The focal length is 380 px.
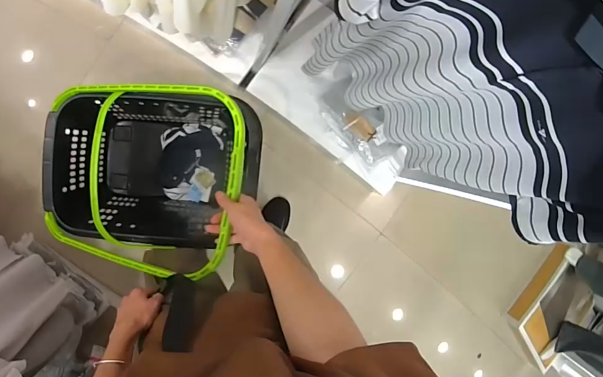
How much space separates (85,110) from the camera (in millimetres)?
945

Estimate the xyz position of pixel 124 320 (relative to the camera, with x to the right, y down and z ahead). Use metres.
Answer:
(-0.261, 0.200, 0.505)

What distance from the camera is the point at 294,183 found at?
4.355 ft

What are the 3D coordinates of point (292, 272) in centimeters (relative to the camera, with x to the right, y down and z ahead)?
(-1.0, 10.7, 48.1)

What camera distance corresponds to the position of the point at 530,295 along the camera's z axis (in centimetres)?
164.3

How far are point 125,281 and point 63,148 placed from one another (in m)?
0.69

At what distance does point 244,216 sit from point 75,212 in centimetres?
55.7

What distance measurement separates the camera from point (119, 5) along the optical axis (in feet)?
1.69

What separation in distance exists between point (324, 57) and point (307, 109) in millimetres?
484

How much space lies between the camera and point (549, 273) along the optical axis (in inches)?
64.85

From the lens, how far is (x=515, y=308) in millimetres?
1625

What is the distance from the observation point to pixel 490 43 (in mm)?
407

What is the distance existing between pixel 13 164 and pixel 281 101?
103.8cm

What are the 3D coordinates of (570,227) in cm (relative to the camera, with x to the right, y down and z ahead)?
(40.9, 4.5, 46.3)

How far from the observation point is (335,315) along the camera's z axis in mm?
392

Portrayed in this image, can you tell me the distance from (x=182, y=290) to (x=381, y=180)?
891 millimetres

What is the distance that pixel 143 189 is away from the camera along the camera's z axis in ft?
3.90
